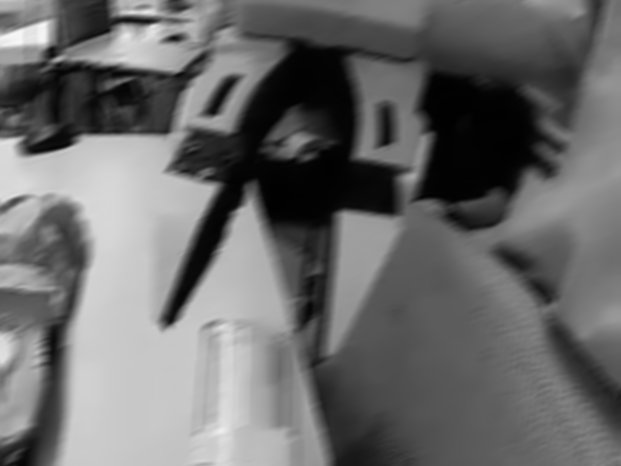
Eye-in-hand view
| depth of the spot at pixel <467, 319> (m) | 0.302 |
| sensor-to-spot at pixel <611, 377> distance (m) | 0.200 |
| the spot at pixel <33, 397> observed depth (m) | 0.239 |
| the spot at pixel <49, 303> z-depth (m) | 0.315 |
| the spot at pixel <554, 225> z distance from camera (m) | 0.262 |
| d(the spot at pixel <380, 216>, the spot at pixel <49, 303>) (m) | 0.287 |
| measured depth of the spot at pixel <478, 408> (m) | 0.273 |
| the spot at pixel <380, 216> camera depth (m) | 0.147 |
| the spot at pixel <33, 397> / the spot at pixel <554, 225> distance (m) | 0.348 |
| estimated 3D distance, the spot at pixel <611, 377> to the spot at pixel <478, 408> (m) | 0.099 |
